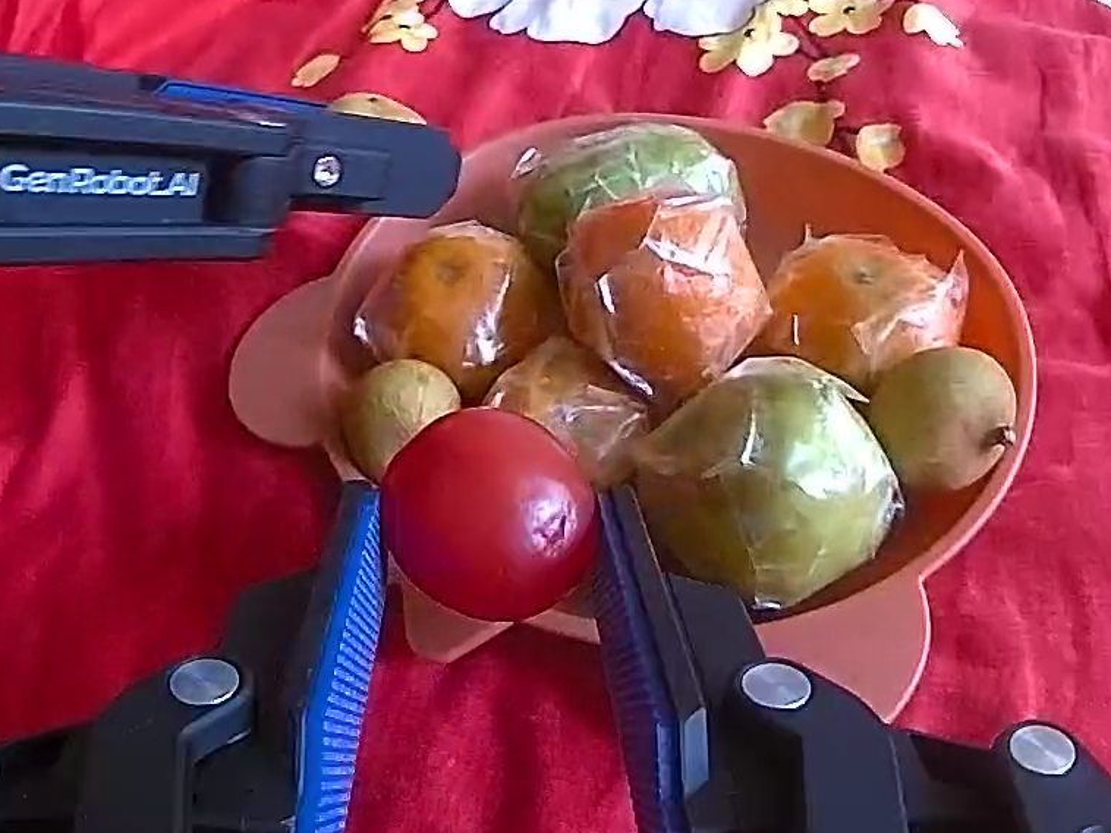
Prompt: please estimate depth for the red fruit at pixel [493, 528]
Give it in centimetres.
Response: 11.3

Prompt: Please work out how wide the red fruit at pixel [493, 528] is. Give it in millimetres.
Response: 30

